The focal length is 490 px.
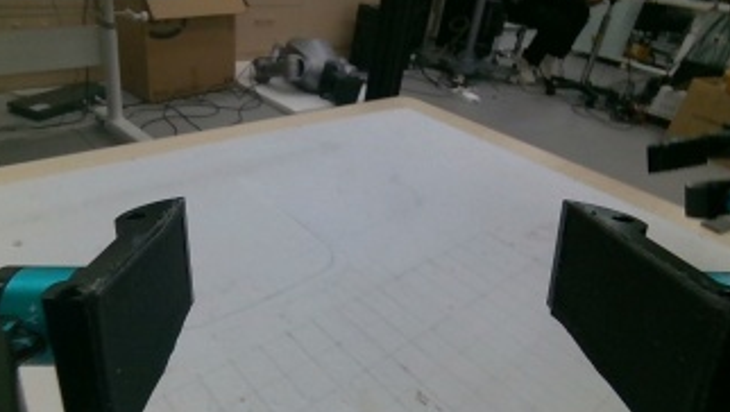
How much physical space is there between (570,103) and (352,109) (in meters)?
3.15

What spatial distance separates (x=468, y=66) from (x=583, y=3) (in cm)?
81.9

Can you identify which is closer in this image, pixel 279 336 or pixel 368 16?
pixel 279 336

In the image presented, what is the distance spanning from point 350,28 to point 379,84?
81.59 inches

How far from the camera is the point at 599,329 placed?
0.09 meters

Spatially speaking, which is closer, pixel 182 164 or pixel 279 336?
pixel 279 336

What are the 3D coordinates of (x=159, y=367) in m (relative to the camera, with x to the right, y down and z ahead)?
(-0.035, 0.028, 0.081)

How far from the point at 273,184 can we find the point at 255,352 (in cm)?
20.4

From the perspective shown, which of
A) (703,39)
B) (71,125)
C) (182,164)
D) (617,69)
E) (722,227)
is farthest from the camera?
(617,69)

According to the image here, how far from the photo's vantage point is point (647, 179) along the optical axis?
94.23 inches

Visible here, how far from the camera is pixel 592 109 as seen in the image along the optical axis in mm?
3406

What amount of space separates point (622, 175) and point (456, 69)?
155.8 cm

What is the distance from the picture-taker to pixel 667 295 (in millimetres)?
74

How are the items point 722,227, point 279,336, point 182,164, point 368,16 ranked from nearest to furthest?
point 279,336 → point 182,164 → point 722,227 → point 368,16

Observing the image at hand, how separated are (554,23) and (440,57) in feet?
2.56

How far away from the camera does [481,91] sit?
3.37m

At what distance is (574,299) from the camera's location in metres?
0.10

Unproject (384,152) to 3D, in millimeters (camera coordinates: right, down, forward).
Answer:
(20, -60, 559)

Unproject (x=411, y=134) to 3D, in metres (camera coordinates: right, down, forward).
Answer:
(0.057, -0.090, 0.625)

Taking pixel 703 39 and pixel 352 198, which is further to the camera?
pixel 703 39

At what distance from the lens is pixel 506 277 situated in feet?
1.26

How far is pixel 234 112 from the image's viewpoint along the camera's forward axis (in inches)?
92.19

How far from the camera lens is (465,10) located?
3.77 metres
